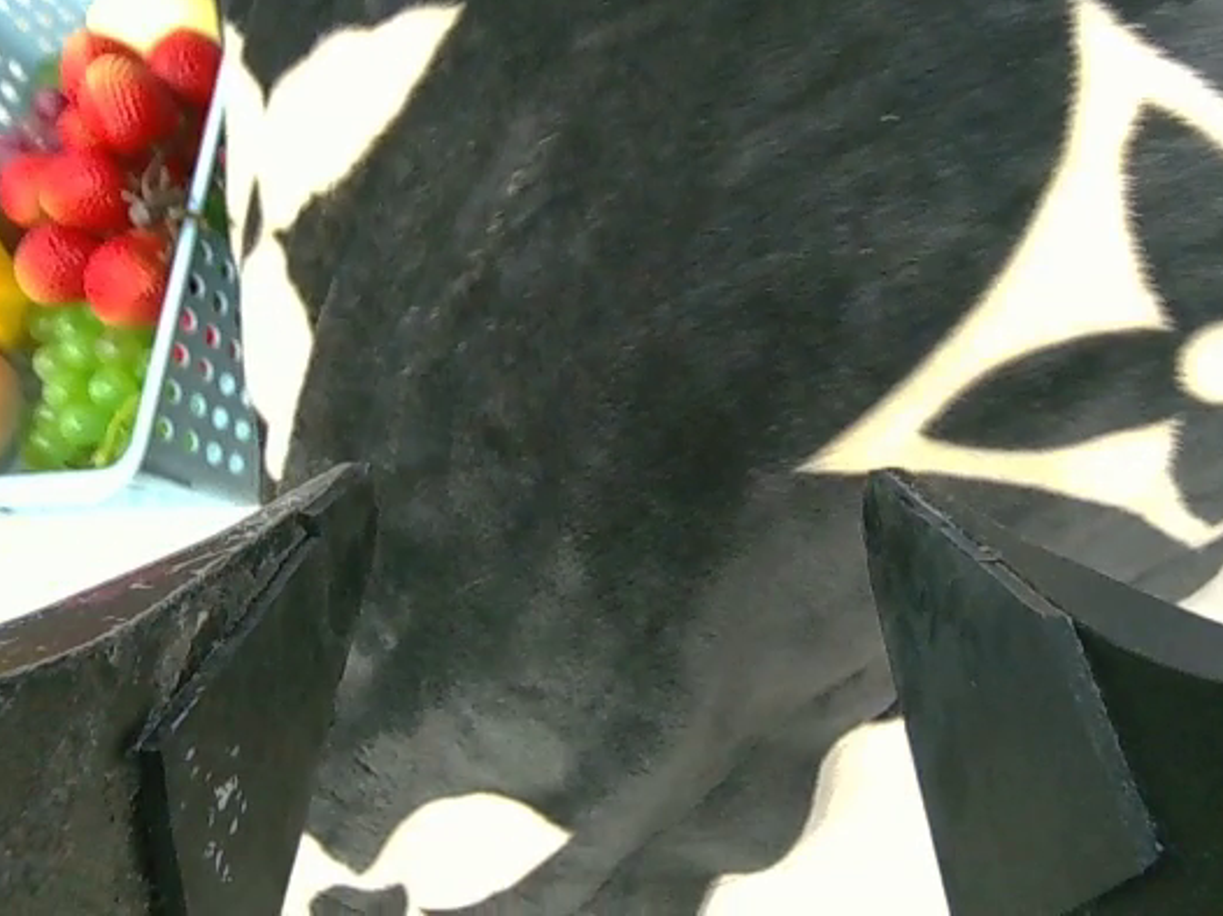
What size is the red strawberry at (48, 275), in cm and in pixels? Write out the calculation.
True size ≈ 3.4 cm
Opposite edges: (40, 303), (62, 228)
Size in the image = √((62 - 40)² + (303 - 228)²) = 78 px
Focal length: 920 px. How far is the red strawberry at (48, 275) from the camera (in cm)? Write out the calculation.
Distance = focal length · true size / size in the image = 920 · 3.4 / 78 = 40.1 cm
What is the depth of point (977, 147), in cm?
18.0
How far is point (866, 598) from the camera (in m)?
0.212
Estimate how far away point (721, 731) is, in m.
0.236
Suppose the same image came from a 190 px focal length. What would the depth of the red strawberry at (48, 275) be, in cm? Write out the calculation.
Distance = focal length · true size / size in the image = 190 · 3.4 / 78 = 8.3 cm
